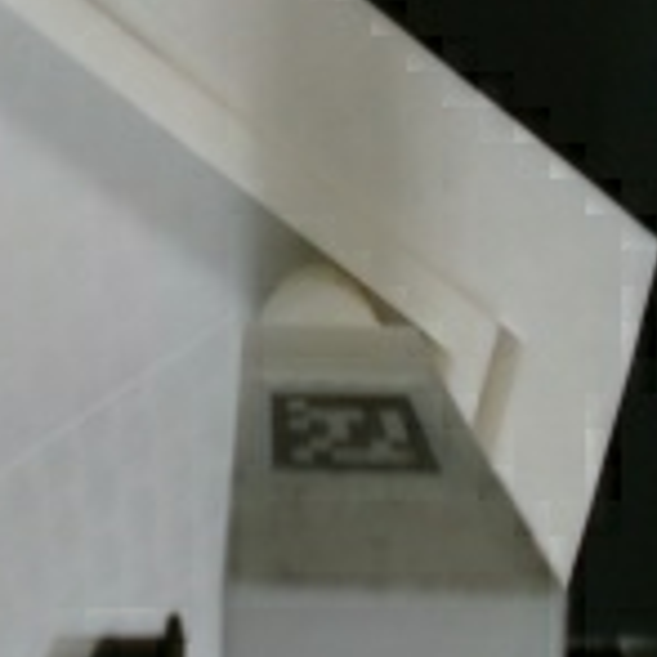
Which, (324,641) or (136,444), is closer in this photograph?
(324,641)

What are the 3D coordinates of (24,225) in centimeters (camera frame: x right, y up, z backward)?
(-6.6, 1.3, -15.3)

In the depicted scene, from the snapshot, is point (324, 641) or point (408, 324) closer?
point (324, 641)

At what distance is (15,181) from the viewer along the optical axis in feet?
0.497

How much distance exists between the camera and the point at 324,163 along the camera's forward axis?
130 mm

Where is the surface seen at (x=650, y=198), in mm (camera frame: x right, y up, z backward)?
(72, 16, -161)

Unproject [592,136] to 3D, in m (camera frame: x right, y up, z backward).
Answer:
(0.059, 0.024, -0.159)

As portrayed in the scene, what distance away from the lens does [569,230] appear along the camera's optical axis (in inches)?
5.30

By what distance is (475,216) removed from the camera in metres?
0.133

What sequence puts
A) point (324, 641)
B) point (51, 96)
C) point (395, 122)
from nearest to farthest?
point (324, 641) < point (395, 122) < point (51, 96)

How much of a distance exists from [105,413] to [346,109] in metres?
0.069

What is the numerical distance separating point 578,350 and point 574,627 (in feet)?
0.167

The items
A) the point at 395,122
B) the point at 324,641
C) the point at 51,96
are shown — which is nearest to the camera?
the point at 324,641

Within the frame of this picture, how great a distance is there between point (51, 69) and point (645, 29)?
12.9 cm

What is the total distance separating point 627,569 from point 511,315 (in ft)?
0.195

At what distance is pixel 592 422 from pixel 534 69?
46mm

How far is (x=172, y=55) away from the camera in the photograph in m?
0.127

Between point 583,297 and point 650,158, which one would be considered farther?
point 650,158

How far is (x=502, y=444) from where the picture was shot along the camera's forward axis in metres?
0.138

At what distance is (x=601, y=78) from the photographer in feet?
0.518

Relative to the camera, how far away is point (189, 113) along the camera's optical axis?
12.8cm

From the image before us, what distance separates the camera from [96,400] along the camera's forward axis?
15.7 cm

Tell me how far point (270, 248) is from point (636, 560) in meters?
0.096
